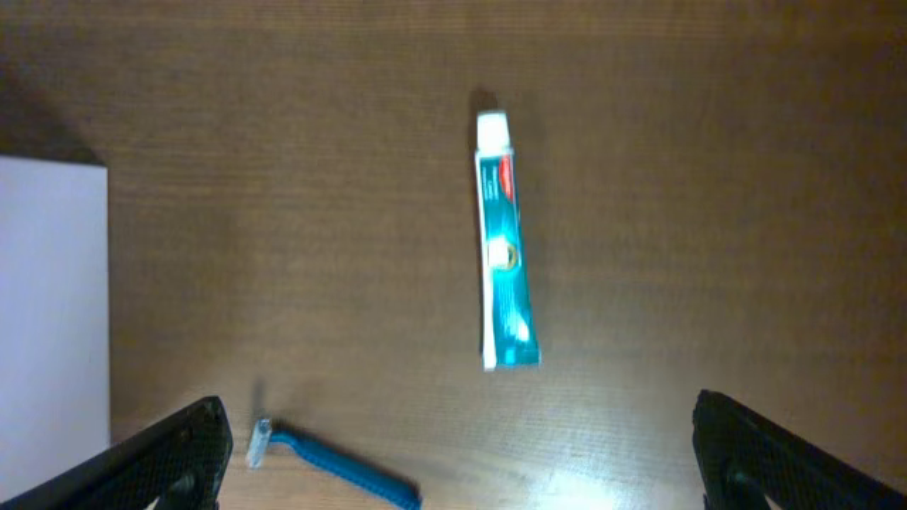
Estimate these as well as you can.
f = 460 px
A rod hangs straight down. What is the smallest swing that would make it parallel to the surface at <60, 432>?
2 deg.

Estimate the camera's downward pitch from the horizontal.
84 deg.

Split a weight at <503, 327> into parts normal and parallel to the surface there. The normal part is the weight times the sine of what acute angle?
78 deg.

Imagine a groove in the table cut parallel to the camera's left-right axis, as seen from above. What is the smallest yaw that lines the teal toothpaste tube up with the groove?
87 deg.

